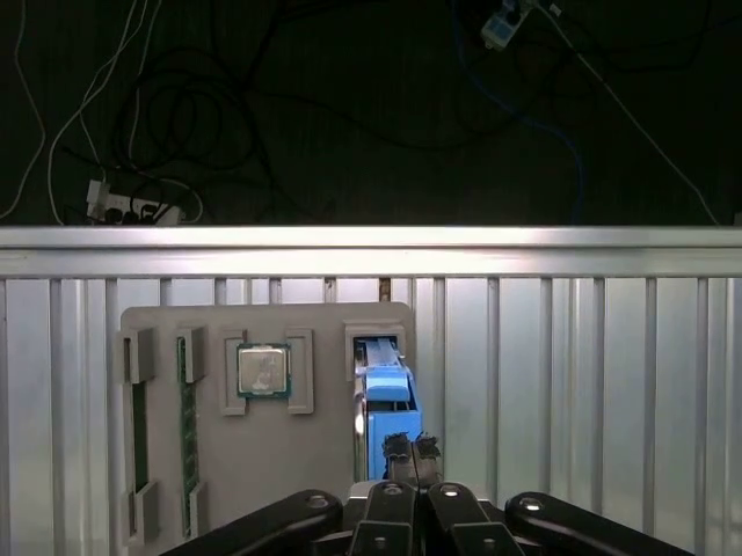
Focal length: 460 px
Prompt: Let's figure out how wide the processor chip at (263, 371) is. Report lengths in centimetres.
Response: 3.6 cm

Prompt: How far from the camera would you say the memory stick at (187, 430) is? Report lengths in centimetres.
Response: 30.7 cm

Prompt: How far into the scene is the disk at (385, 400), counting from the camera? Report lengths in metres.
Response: 0.185 m

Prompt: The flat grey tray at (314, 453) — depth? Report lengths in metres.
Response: 0.326 m

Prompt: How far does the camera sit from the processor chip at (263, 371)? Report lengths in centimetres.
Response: 31.3 cm

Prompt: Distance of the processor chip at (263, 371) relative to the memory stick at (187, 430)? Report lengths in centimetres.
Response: 6.4 cm

